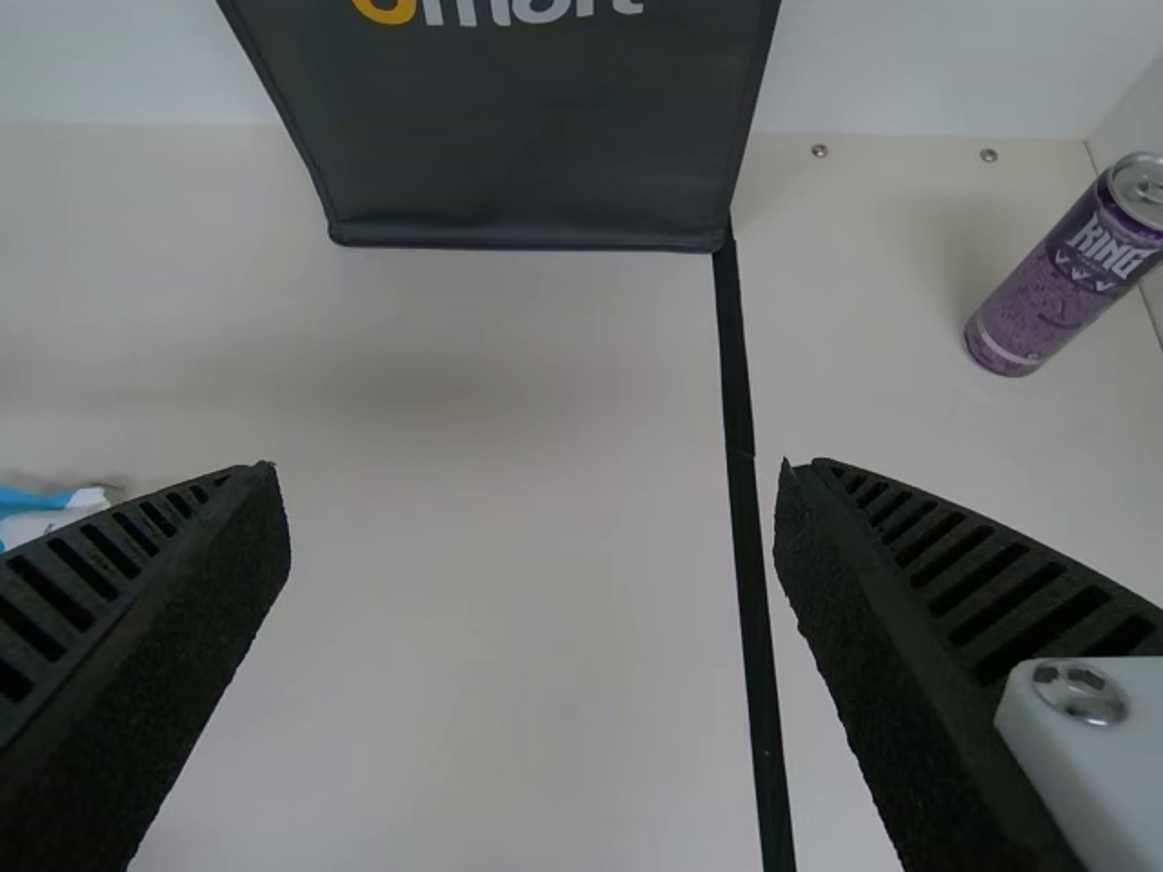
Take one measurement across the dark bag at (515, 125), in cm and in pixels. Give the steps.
Real span ~ 29.0 cm
Opposite edges: (288, 125), (749, 125)
Span in the image = 749 - 288 = 461 px
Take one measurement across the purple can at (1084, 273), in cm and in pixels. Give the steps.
Real span ~ 5.4 cm
Opposite edges: (1047, 236), (1114, 303)
Span in the image = sqrt((1114 - 1047)**2 + (303 - 236)**2) = 95 px
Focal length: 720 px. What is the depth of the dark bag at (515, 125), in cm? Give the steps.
Depth = focal length * real span / span in the image = 720 * 29.0 / 461 = 45.3 cm
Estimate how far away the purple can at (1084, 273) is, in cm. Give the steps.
Depth = focal length * real span / span in the image = 720 * 5.4 / 95 = 40.9 cm
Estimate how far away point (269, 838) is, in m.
0.38
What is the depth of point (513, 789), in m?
0.39
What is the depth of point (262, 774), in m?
0.39
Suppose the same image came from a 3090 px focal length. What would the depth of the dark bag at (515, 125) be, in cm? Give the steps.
Depth = focal length * real span / span in the image = 3090 * 29.0 / 461 = 194.4 cm
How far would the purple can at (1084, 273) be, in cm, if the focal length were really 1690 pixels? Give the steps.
Depth = focal length * real span / span in the image = 1690 * 5.4 / 95 = 96.1 cm
